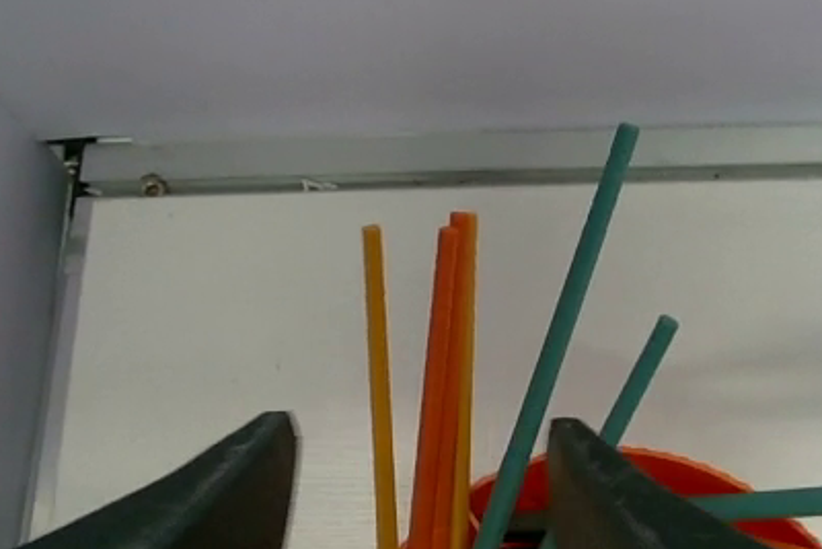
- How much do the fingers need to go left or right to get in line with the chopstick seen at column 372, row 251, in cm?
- It's 2.8 cm to the left.
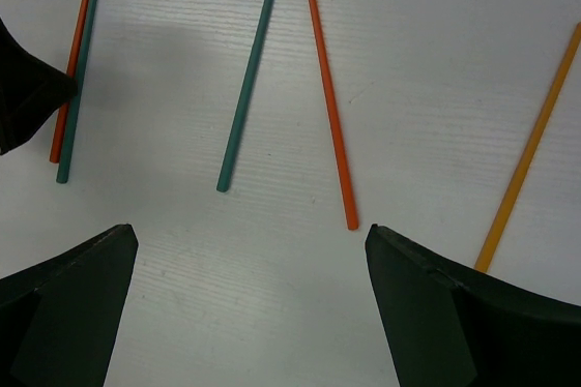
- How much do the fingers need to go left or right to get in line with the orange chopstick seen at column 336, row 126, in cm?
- It's 5.5 cm to the right.
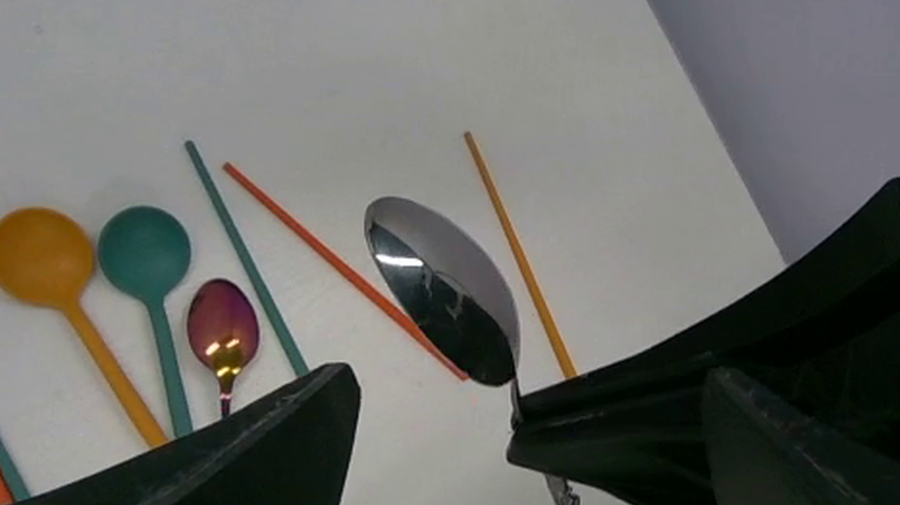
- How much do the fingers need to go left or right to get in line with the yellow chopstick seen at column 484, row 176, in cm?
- It's 4.6 cm to the left.
